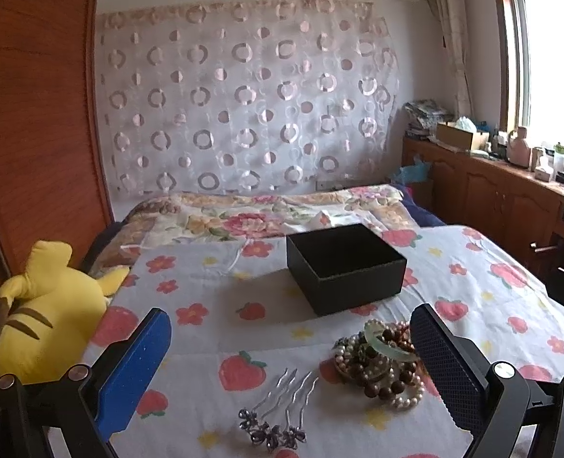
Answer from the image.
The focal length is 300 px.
Of the strawberry-print cloth @ [205, 379] and the surface at [279, 343], the camera is farther from the surface at [279, 343].
The distance between the lens and the yellow plush toy @ [45, 311] is 468 mm.
The yellow plush toy @ [45, 311] and the strawberry-print cloth @ [205, 379] are 471 mm apart.
Of the floral quilt @ [271, 212] and the surface at [383, 112], nearest the camera position is the floral quilt @ [271, 212].
In this image, the depth of the surface at [206, 1] is roughly 1651 mm.
